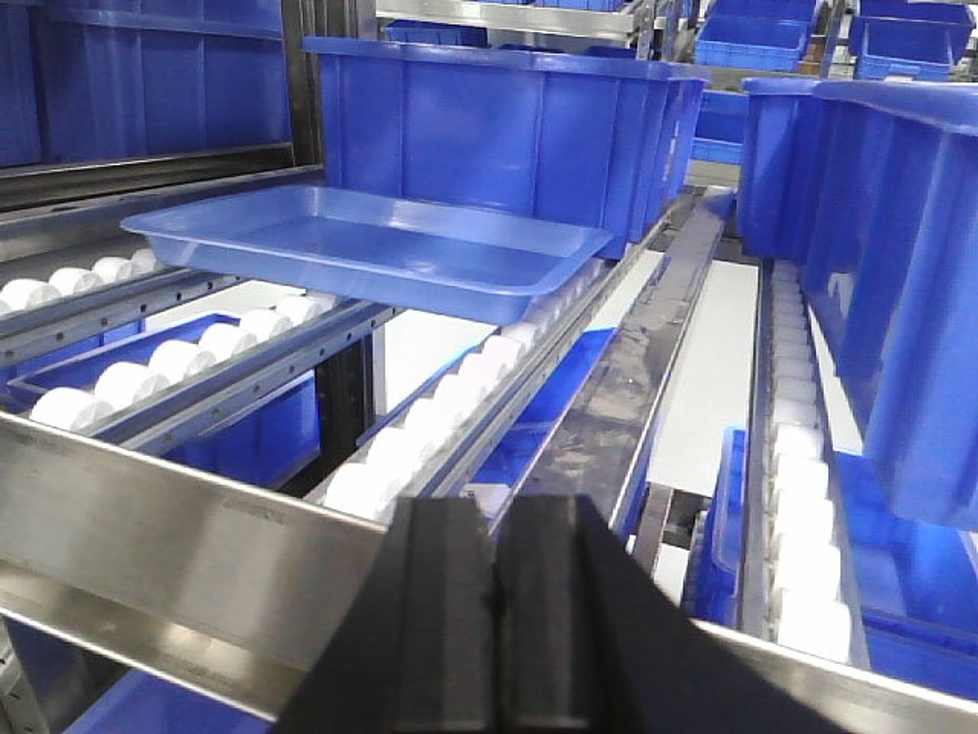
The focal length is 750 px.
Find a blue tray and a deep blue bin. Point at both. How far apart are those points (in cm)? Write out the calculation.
Blue tray: at (453, 260), depth ≈ 63.9 cm
Deep blue bin: at (541, 136), depth ≈ 68.7 cm
Difference in the image plane ≈ 14.2 cm
Depth difference = 68.7 - 63.9 = 4.8 cm
Distance = √(difference in the image plane² + depth difference²) = √(14.2² + 4.8²) = 15.0 cm
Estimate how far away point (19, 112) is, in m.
0.80
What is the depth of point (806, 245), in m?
0.69
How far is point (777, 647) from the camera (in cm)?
21.8
